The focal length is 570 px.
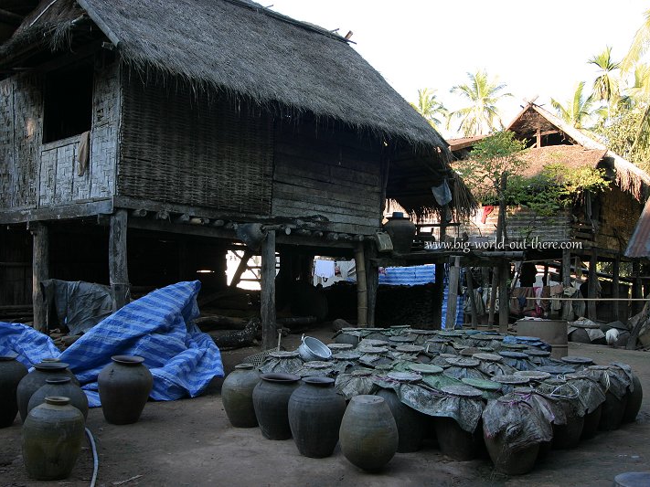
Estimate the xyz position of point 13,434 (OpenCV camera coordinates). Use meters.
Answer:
(-2.74, 1.68, 5.01)

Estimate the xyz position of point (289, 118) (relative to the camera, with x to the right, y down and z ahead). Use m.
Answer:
(-0.63, -2.21, 10.08)

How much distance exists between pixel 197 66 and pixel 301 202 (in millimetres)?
3328

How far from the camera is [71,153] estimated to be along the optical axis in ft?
27.7

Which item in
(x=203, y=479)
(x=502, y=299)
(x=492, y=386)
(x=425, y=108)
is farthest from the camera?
(x=425, y=108)

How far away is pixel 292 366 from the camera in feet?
19.7

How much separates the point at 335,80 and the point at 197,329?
5.85 metres

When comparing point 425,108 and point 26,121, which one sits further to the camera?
point 425,108

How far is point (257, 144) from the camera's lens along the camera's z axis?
961cm

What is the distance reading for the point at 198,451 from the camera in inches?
189

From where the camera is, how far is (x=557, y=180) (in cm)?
1685

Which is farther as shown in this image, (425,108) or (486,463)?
(425,108)

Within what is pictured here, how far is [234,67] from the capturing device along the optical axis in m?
8.72

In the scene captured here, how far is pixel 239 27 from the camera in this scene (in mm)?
10902

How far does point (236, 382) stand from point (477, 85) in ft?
107

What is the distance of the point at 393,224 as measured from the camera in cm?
1230

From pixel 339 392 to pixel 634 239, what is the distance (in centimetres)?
565

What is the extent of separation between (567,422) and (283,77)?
22.8 ft

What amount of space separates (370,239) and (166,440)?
7274 millimetres

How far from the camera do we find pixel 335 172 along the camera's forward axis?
36.7ft

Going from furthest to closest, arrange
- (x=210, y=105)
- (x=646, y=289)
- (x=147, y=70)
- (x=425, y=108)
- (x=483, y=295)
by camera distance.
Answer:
1. (x=425, y=108)
2. (x=646, y=289)
3. (x=483, y=295)
4. (x=210, y=105)
5. (x=147, y=70)

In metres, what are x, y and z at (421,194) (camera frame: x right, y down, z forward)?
(2.36, -1.21, 13.97)

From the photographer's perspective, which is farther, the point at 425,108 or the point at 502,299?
the point at 425,108
